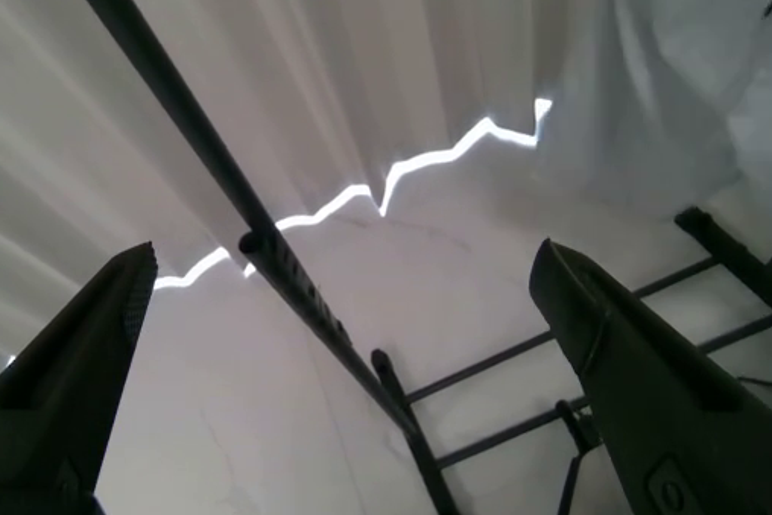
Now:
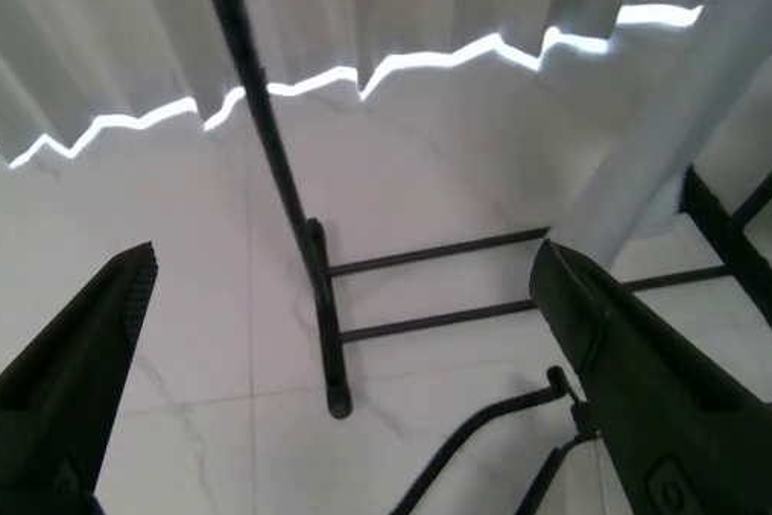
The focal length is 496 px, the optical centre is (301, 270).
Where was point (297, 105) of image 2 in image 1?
[323, 231]
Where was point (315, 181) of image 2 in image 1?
[364, 306]
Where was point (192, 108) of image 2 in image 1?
[226, 256]
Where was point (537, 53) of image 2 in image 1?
[532, 130]
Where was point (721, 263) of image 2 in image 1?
[771, 312]
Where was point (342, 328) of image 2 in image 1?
[436, 454]
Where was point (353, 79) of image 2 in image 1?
[367, 194]
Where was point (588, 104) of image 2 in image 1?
[593, 168]
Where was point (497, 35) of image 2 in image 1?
[488, 119]
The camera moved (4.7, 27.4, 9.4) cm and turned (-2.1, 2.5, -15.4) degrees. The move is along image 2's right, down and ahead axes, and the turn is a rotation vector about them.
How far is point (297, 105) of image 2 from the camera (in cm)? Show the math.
In image 1: (323, 231)
Lens distortion: small
Without the rotation = (323, 231) rotated by (2.1, -2.5, 15.4) degrees = (314, 217)
Parallax in y = 217 − 105 = 112 px
Pixels from centre = 217 − 270 = -53 px
Depth = (focal length × move down − pixels from centre × move ahead) / parallax = (496 × 27.4 − (-53) × 9.4) / 112 = (13590.4 − (-498.2)) / 112 = 14088.6 / 112 = 125.8 cm
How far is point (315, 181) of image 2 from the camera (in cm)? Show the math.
In image 1: (364, 306)
Lens distortion: small
Without the rotation = (364, 306) rotated by (2.1, -2.5, 15.4) degrees = (333, 300)
Parallax in y = 300 − 181 = 119 px
Pixels from centre = 300 − 270 = 30 px
Depth = (focal length × move down − pixels from centre × move ahead) / parallax = (496 × 27.4 − 30 × 9.4) / 119 = (13590.4 − 282) / 119 = 13308.4 / 119 = 111.8 cm
